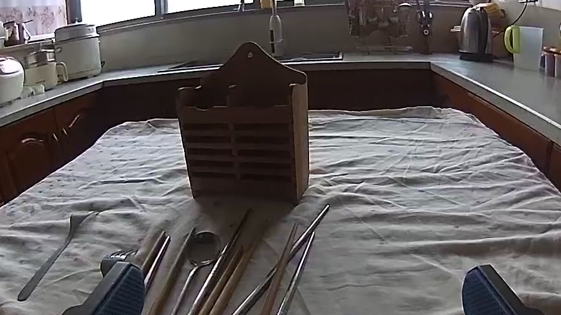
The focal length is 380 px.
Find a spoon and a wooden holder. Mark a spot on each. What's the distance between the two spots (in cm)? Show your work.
Spoon: at (203, 247), depth ≈ 34.0 cm
Wooden holder: at (244, 145), depth ≈ 43.9 cm
Gap in the image plane ≈ 10.0 cm
Depth gap = 43.9 - 34.0 = 9.9 cm
Straight-line distance = √(gap in the image plane² + depth gap²) = √(10.0² + 9.9²) = 14.1 cm
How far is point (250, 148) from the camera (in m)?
0.439
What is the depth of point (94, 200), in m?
0.469
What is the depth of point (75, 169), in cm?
59.3
